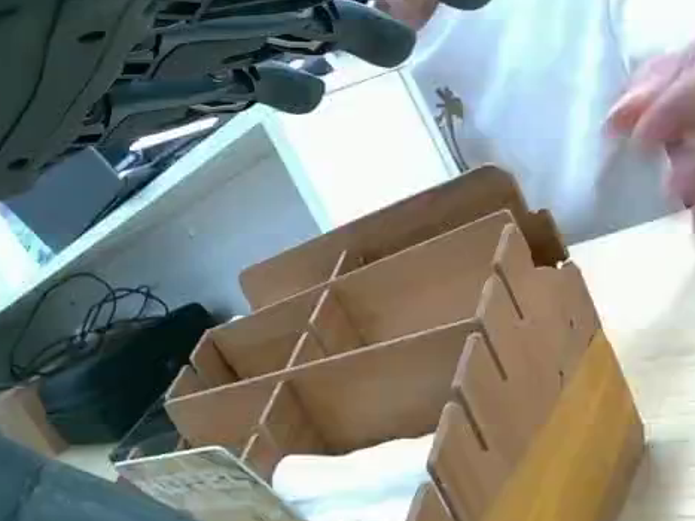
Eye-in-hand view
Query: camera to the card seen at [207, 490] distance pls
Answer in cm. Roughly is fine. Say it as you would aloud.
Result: seventeen centimetres
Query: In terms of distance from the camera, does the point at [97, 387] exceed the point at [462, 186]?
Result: yes
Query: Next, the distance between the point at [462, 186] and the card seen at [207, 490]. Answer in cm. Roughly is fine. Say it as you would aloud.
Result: fifteen centimetres
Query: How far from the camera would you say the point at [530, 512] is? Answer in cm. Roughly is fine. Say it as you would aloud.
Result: nineteen centimetres
